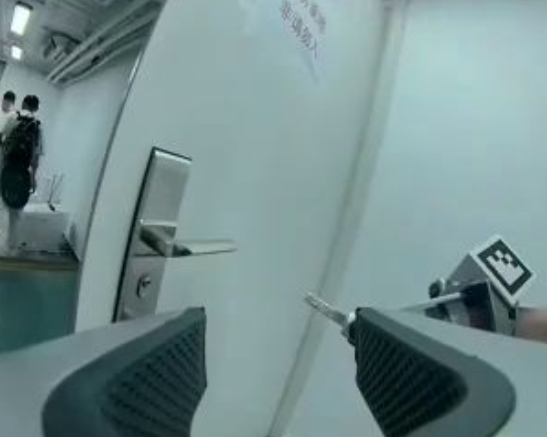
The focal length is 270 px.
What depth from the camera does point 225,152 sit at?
45.8 centimetres

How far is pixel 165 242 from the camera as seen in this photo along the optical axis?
0.364 m

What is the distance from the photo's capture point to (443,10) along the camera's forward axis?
778mm

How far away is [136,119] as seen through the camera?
0.318 meters

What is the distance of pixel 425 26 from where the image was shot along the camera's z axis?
2.700ft

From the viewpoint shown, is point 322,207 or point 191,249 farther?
point 322,207

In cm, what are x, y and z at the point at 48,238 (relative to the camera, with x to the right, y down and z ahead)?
(-250.5, 29.5, 263.5)

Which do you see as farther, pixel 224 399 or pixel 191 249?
pixel 224 399

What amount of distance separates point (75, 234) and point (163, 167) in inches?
123.76

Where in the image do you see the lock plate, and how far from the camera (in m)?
(150,234), 0.374 m

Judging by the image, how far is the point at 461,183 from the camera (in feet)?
2.536

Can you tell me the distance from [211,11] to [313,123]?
0.385m

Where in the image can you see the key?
(328, 311)

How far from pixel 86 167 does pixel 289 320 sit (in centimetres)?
293.3

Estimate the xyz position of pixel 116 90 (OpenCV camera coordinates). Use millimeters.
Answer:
(-1685, -1311, 2500)

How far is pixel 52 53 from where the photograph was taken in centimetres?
299.4

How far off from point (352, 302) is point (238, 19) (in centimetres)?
91.7

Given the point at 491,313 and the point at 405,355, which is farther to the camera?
the point at 491,313

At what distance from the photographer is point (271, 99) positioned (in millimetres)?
509
